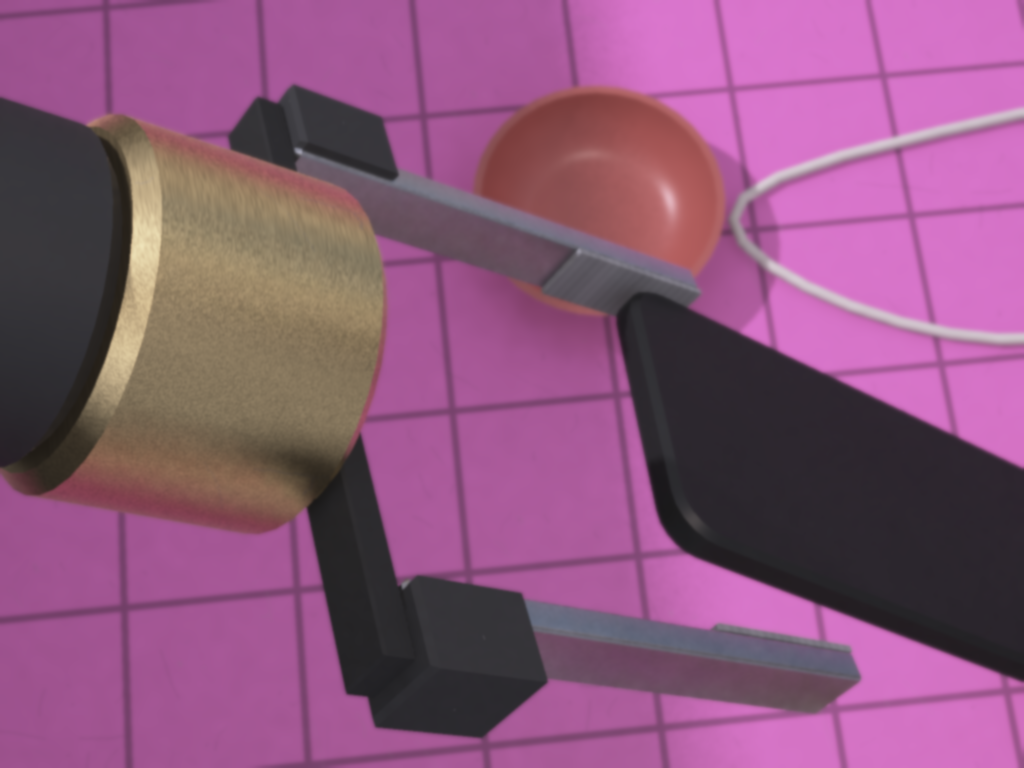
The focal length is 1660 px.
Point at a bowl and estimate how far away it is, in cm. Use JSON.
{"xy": [608, 175], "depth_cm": 61.7}
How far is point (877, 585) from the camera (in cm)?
34.0
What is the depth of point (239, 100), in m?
0.630
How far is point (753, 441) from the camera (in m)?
0.346
